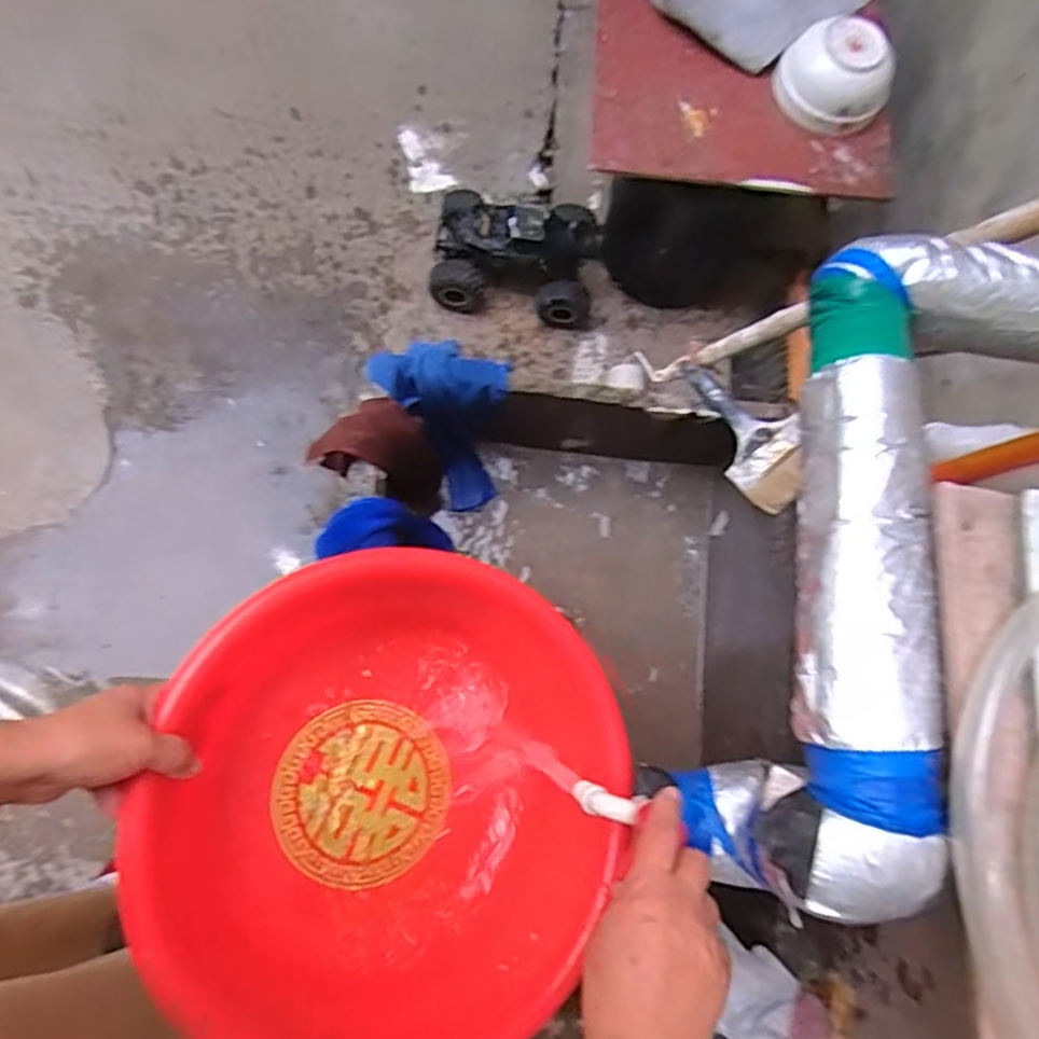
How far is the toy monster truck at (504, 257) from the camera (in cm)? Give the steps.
Endpoints: (436, 232), (599, 257)
True span ≈ 26.9 cm
Span in the image = √((599 − 436)² + (257 − 232)²) = 165 px
Focal length ≈ 700 px
Distance from the camera = focal length × true span ÷ span in the image = 700 × 26.9 ÷ 165 = 114.1 cm
